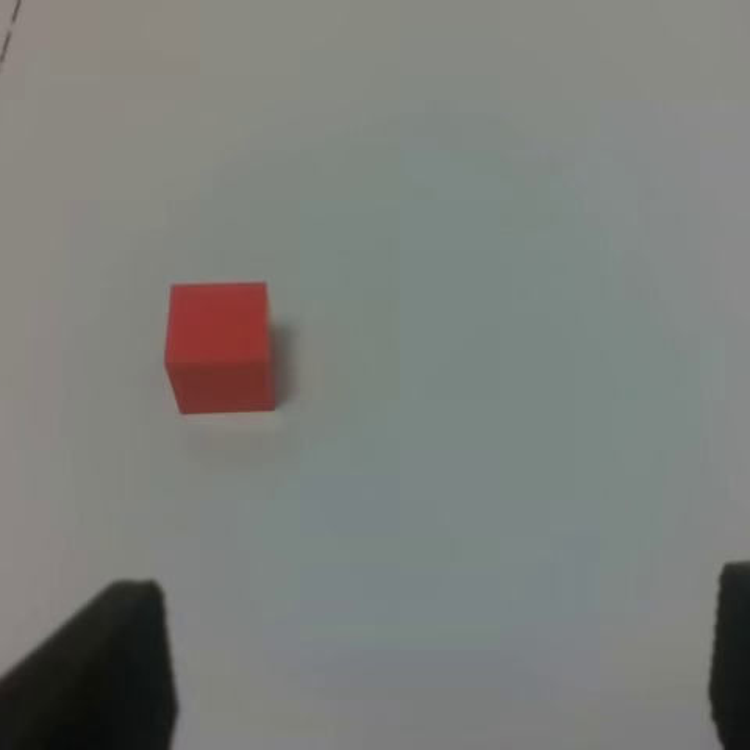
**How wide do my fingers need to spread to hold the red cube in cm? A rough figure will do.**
4cm

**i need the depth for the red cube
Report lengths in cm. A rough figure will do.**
38cm

